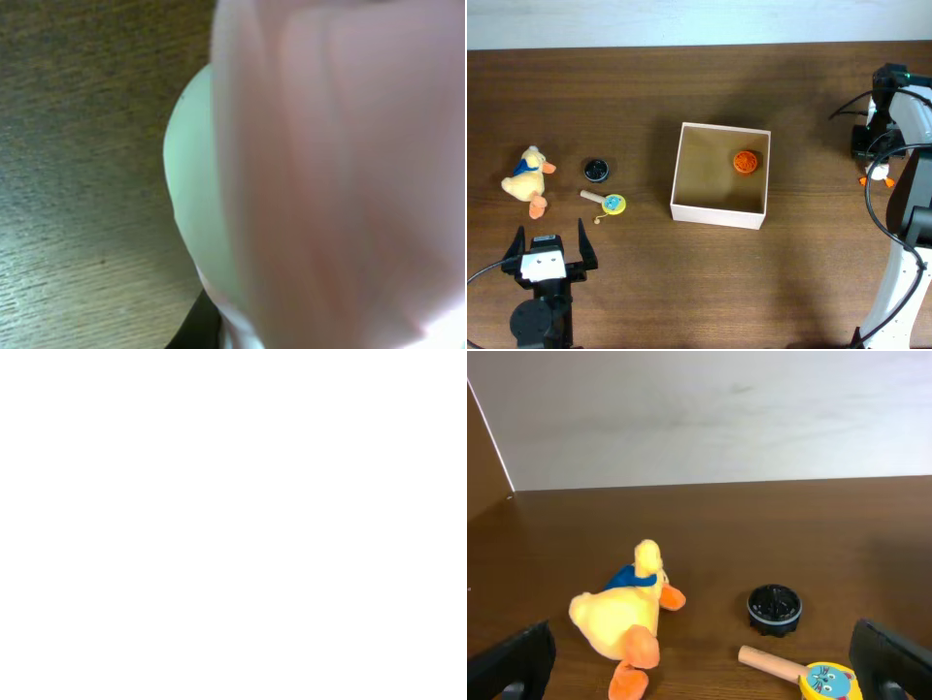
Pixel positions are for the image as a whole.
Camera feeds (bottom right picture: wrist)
Q: Out of the duck at pixel x=621, y=623 and the point at x=846, y=428, which is closer in?
A: the duck at pixel x=621, y=623
Q: Tell me how far into the scene the point at x=805, y=486 sits, measured from the camera.
A: around 57.3 cm
Q: Between the point at x=594, y=664 and the rattle at pixel x=805, y=674, which is at greater depth?
A: the point at x=594, y=664
Q: Report the depth value at the point at x=654, y=479.
A: around 65.2 cm
Q: Which one is less deep in the scene, the point at x=927, y=518 or the point at x=592, y=502?
A: the point at x=927, y=518
